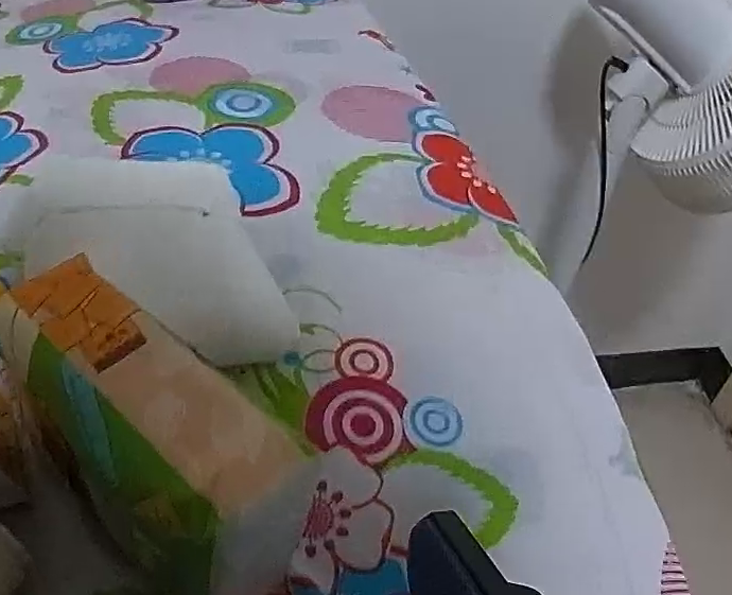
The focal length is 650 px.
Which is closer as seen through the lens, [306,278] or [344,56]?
[306,278]

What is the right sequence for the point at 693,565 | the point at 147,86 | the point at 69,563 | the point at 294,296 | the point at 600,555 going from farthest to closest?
the point at 693,565 → the point at 147,86 → the point at 294,296 → the point at 600,555 → the point at 69,563

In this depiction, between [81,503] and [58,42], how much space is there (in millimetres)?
328

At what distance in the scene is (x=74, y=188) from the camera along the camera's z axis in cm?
18.9

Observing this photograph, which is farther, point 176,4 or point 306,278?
point 176,4

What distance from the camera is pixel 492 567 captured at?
9.8 centimetres

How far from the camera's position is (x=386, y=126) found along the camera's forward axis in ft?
0.986

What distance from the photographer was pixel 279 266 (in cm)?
21.5

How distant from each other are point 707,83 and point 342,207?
1.536 ft

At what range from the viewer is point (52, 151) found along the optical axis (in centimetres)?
25.7

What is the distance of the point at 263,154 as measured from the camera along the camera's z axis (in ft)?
0.881

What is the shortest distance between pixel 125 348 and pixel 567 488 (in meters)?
0.121

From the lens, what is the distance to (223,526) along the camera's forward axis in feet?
0.304

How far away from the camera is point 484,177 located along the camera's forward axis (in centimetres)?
28.1

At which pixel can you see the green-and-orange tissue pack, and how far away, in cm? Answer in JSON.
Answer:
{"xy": [170, 454], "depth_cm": 9.8}

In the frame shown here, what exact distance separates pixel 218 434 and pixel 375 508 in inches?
2.58

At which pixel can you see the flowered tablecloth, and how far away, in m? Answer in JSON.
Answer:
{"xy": [499, 295], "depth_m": 0.220}

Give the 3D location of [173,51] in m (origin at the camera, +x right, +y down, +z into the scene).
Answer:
(-0.105, -0.146, 0.351)

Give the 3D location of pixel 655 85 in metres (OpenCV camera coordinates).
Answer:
(0.287, -0.198, 0.559)
